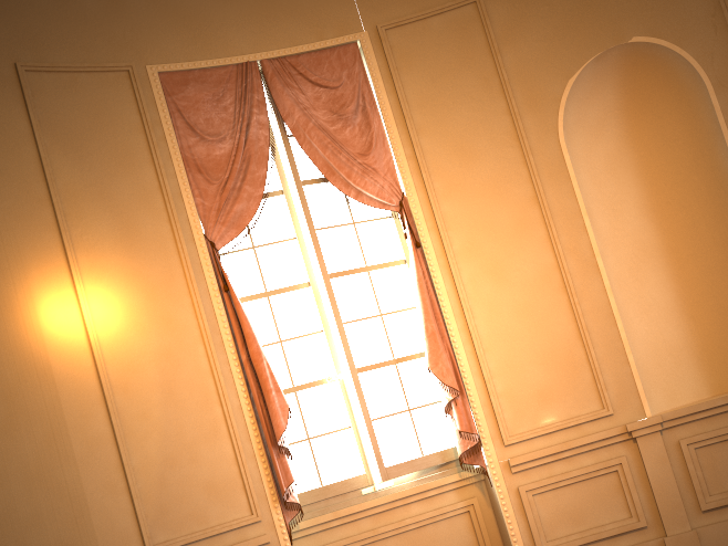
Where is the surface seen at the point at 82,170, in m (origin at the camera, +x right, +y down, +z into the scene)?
(-1.58, -0.57, 5.67)

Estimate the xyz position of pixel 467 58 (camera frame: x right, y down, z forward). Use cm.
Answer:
(67, -137, 641)

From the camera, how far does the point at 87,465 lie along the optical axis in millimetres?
5094

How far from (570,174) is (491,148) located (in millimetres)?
523

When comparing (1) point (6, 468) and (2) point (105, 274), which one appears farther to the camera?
(2) point (105, 274)

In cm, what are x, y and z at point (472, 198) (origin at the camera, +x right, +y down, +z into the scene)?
(69, -47, 626)

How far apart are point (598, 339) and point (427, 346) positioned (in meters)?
1.06

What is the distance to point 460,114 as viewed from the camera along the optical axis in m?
6.36

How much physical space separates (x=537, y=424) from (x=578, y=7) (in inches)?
103

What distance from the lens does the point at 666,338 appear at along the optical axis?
6266 mm

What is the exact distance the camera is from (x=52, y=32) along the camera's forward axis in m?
5.85

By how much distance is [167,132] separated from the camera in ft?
19.7

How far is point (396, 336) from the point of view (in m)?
6.25

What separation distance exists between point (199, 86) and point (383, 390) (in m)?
2.17

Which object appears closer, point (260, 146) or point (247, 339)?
point (247, 339)

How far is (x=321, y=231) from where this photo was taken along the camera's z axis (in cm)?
626

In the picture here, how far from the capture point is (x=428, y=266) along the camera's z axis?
618 cm

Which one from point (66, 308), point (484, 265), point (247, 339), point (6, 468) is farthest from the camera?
point (484, 265)

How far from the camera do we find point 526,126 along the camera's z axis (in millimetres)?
6280

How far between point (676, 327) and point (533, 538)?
1670mm

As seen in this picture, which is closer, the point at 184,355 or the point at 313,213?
the point at 184,355

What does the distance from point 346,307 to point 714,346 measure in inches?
93.6

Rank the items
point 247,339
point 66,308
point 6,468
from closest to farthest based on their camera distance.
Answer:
point 6,468 → point 66,308 → point 247,339
